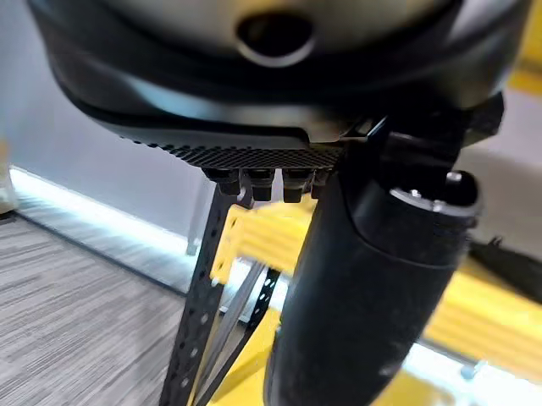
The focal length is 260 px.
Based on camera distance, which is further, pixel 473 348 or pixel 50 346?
pixel 50 346

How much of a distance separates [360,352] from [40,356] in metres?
0.85

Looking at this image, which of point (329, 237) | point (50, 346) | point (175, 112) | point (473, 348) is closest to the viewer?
point (175, 112)

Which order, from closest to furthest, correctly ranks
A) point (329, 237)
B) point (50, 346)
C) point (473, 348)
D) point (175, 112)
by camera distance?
point (175, 112) → point (329, 237) → point (473, 348) → point (50, 346)

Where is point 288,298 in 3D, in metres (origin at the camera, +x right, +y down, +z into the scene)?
(0.003, 0.032, 0.098)

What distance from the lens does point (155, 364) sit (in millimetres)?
685

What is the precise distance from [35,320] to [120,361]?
0.27m

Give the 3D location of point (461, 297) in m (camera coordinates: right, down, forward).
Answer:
(0.192, 0.086, 0.269)

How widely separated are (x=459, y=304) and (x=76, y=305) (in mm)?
968

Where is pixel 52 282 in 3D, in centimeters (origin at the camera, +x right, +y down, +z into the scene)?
(-74.0, 21.7, 82.6)

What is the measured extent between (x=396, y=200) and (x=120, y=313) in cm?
96.0

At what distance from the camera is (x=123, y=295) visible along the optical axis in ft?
2.85

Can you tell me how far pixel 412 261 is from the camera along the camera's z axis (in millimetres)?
67

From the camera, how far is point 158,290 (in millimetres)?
951

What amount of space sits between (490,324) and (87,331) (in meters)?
0.90

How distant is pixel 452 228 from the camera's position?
0.06 metres

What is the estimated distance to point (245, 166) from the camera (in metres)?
0.09

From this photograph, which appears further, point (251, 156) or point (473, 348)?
point (473, 348)

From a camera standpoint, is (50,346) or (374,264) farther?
(50,346)

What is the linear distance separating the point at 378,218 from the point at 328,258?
0.02m

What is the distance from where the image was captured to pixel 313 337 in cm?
8.5

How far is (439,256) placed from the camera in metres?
0.07

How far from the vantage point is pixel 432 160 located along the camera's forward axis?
0.06 meters
